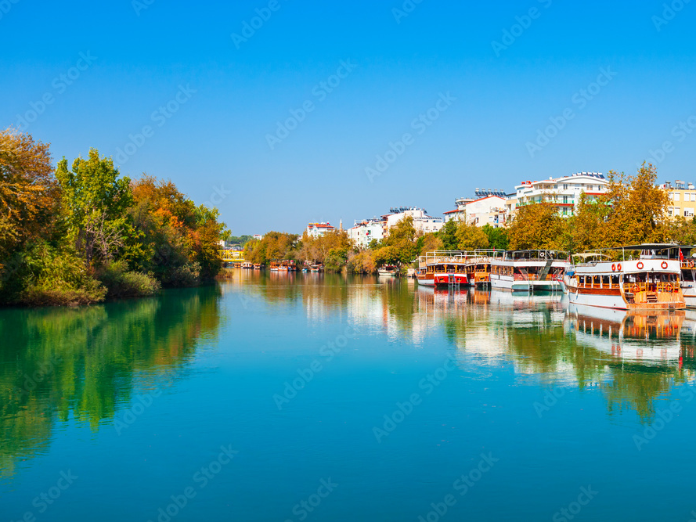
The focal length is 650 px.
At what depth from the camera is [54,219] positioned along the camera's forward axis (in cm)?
4228

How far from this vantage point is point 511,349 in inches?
1050

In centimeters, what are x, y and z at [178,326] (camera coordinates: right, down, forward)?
(-927, 361, 3578)

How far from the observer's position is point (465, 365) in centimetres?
2320

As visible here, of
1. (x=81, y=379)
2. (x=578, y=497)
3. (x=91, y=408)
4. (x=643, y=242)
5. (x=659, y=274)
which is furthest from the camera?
(x=643, y=242)

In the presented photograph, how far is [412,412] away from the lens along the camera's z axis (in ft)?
54.9

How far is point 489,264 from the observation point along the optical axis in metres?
77.7

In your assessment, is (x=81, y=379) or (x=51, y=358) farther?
(x=51, y=358)

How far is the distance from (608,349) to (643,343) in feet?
8.05

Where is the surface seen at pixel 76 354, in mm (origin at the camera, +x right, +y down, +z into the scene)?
(-10732, 3682, 25842)

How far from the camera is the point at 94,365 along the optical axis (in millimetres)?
23493

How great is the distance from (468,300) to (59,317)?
32.0 meters

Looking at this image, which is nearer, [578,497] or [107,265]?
[578,497]

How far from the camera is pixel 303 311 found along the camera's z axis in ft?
150

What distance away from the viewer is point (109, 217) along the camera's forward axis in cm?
5454

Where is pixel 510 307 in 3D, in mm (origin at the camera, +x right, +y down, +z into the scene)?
(11892, 3390, 47571)

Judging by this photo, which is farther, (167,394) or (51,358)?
(51,358)

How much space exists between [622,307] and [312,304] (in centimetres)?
2308

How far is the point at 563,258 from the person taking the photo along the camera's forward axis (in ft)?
230

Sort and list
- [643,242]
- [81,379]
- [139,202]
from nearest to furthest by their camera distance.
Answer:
[81,379] → [643,242] → [139,202]

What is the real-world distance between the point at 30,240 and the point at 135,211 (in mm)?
17832

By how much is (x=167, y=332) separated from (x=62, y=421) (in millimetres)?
17358

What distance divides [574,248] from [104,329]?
50455 mm
